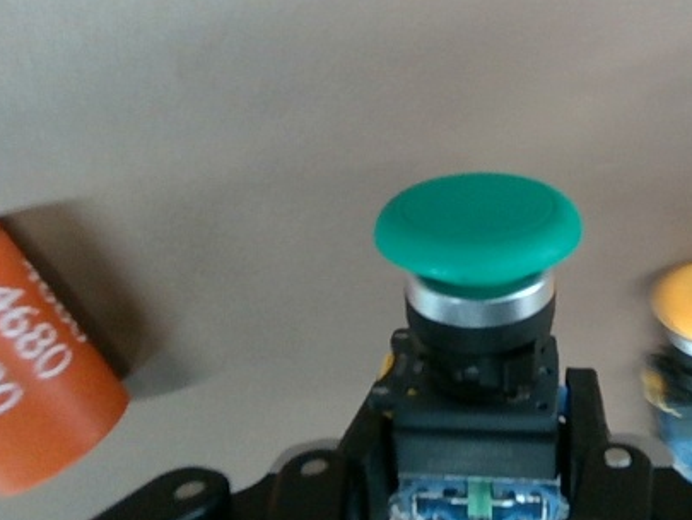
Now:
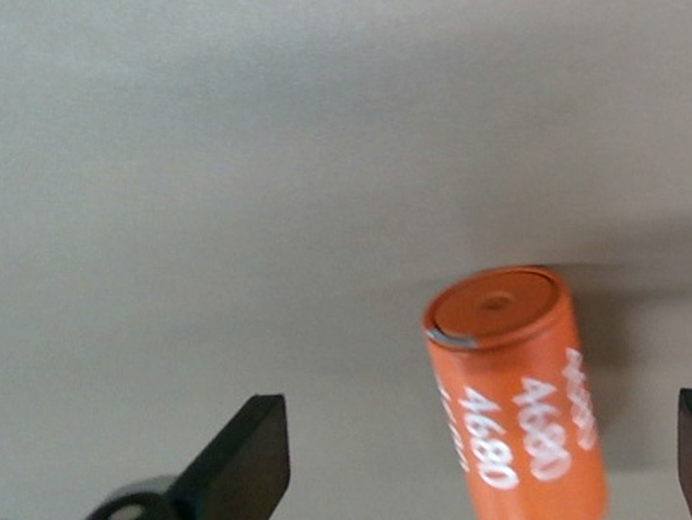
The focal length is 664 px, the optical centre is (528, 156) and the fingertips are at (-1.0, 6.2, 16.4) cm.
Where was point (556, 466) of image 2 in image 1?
[0, 400]
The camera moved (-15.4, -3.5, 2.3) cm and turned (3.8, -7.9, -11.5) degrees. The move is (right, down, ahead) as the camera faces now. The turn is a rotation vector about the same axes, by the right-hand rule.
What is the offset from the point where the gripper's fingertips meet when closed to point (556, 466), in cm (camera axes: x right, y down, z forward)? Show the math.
In image 1: (0, 400)
Lens distortion: small
With the camera's turn undone = (0, 400) rotated by (-3.8, 7.9, 11.5) degrees = (89, 330)
Shift in x = 89 - 556 = -467 px
Pixels from centre = 89 - 528 = -439 px
Depth = (focal length · move right - pixels from centre · move ahead) / shift = (664 · (-15.4) - (-439) · 2.3) / (-467) = (-10225.6 - (-1009.7)) / (-467) = -9215.9 / (-467) = 19.7 cm
Right of the camera = (x - centre x) · depth / focal length = (556 - 528) · 19.7 / 664 = 0.8 cm
Down from the camera = (y - centre y) · depth / focal length = (466 - 156) · 19.7 / 664 = 9.2 cm
From the fingertips = (right, down, depth) - fingertips = (0.8, 9.2, 19.7) - (-1.0, 6.2, 16.4) = (1.8, 3.0, 3.3) cm
If I closed now, would that point be between the fingertips? no
